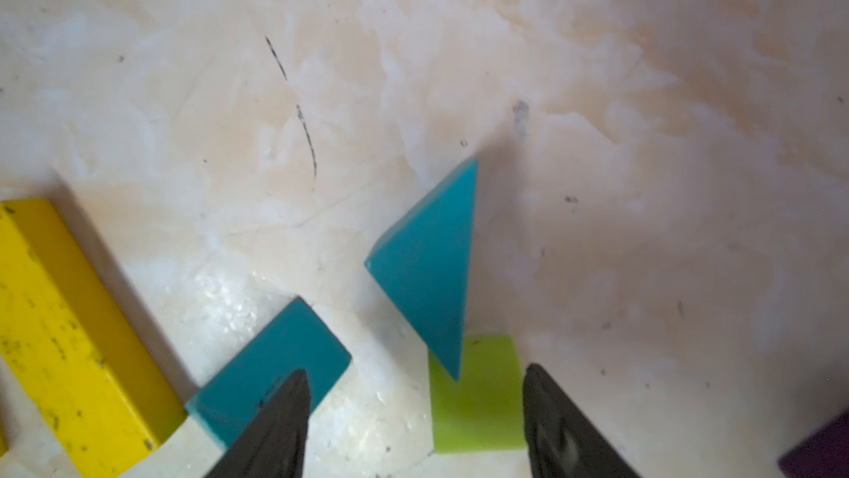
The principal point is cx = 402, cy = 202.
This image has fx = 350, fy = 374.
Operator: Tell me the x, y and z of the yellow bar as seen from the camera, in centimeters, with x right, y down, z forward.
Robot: (-11.4, 4.0, 11.1)
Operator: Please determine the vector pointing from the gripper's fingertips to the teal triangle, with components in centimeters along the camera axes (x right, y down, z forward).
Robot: (0.4, -3.3, -0.3)
